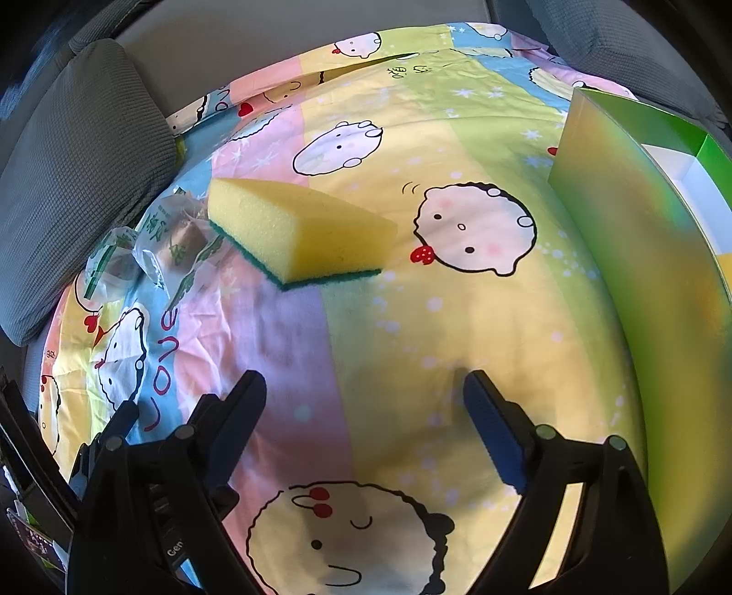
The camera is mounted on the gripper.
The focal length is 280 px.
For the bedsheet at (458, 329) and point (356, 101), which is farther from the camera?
point (356, 101)
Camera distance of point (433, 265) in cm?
14.1
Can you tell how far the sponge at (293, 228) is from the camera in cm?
8.9
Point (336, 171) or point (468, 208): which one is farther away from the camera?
point (336, 171)
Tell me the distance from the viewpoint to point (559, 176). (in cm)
12.5
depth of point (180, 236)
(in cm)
14.2
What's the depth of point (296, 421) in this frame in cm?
12.6
